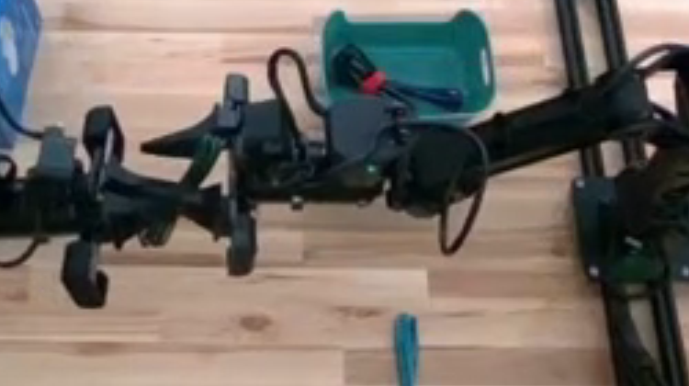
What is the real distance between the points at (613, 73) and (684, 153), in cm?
8.5
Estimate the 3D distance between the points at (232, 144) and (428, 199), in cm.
17.8
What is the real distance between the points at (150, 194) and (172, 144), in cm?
5.3
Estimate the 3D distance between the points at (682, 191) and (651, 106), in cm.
21.7
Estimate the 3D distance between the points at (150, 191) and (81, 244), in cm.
7.3
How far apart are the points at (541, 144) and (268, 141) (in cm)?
22.2
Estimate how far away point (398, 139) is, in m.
0.700
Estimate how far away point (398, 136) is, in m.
0.701
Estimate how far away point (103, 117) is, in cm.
83.1
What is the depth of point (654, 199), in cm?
86.6
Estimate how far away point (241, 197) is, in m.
0.761
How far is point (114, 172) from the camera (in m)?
0.797
